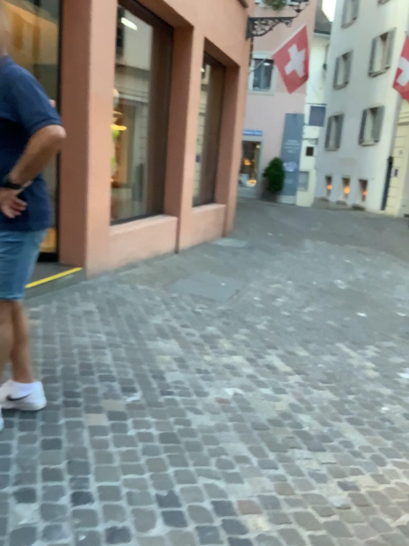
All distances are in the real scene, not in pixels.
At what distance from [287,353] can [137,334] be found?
1.15 meters

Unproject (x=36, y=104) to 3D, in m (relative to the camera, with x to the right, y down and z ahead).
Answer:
(-0.64, -0.65, 1.95)

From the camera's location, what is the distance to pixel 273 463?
7.52 feet

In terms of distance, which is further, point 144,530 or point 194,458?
point 194,458

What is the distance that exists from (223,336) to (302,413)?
3.94 feet

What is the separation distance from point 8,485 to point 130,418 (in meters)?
0.71

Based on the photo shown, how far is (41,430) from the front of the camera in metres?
2.21

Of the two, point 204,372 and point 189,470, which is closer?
point 189,470

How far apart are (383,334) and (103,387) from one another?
2926mm

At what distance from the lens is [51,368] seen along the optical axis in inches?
113

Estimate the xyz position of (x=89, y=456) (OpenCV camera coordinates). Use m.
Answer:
(-0.47, 0.74, 2.06)

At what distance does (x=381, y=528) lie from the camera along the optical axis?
1991mm

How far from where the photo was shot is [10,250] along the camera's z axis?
2029 millimetres

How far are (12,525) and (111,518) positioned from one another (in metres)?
0.32

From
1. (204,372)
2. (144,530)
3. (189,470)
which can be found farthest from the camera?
(204,372)

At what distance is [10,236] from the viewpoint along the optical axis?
202cm

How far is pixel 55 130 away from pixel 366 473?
202 cm

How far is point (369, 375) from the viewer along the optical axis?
3692 mm

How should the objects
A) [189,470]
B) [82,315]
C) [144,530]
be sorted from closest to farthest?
[144,530], [189,470], [82,315]

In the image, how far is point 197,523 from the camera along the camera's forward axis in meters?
1.79

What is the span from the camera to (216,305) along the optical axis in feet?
15.6

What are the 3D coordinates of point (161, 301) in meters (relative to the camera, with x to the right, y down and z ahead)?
(-0.39, 0.25, 4.58)
